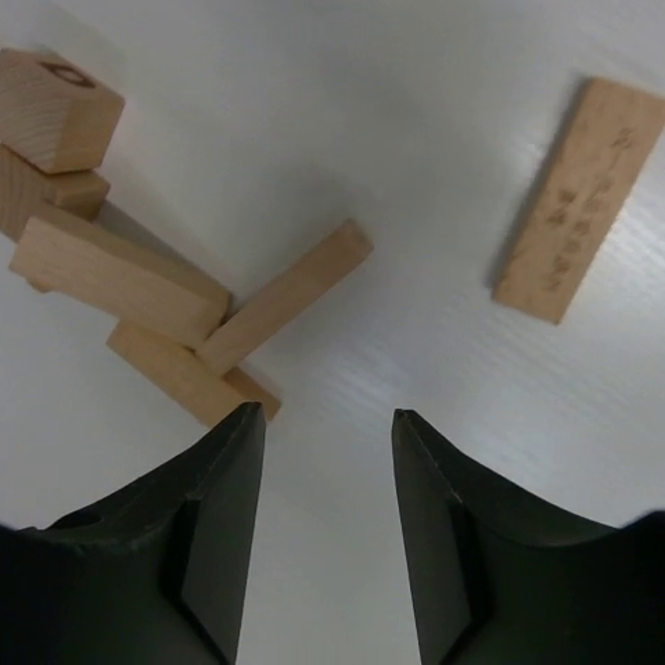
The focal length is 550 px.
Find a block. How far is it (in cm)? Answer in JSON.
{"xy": [618, 123], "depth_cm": 16.2}
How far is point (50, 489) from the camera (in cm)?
28.5
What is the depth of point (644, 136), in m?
0.161
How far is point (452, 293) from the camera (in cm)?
20.3
